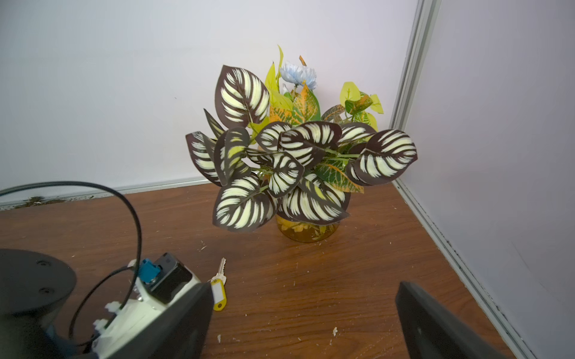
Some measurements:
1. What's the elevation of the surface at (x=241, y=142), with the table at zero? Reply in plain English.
Measured up from the table, the surface at (x=241, y=142) is at 24.8 centimeters.
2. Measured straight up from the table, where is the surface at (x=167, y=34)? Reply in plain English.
Relative to the table, the height of the surface at (x=167, y=34) is 32.9 centimeters.
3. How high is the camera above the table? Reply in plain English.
The camera is 34.1 centimeters above the table.
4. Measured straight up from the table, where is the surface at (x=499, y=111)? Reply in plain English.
Relative to the table, the height of the surface at (x=499, y=111) is 21.6 centimeters.
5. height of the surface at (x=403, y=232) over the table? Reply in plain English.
Measured up from the table, the surface at (x=403, y=232) is at 0.0 centimeters.
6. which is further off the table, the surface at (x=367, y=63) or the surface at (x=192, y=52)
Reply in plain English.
Of the surface at (x=367, y=63) and the surface at (x=192, y=52), the surface at (x=192, y=52) is higher.
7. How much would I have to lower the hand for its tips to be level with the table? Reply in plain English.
The fingertips are 24.3 centimeters off the table.
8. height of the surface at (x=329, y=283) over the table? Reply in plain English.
Measured up from the table, the surface at (x=329, y=283) is at 0.0 centimeters.
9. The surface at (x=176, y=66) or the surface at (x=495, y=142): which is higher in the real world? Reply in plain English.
Of the surface at (x=176, y=66) and the surface at (x=495, y=142), the surface at (x=176, y=66) is higher.
